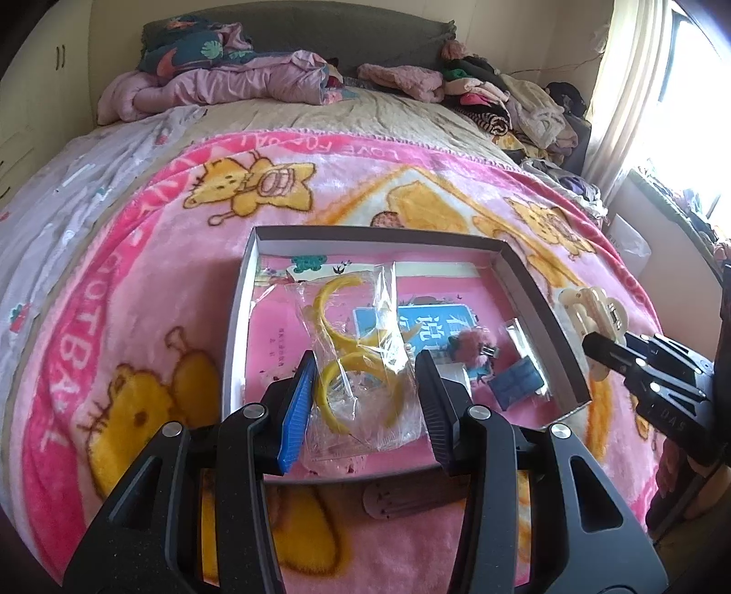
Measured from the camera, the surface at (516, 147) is 52 in away.
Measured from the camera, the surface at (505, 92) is 49 in away.
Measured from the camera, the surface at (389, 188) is 17 in away.
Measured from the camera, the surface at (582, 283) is 14 in away.
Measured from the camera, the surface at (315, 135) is 22 in away.
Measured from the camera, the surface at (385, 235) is 12 in away.
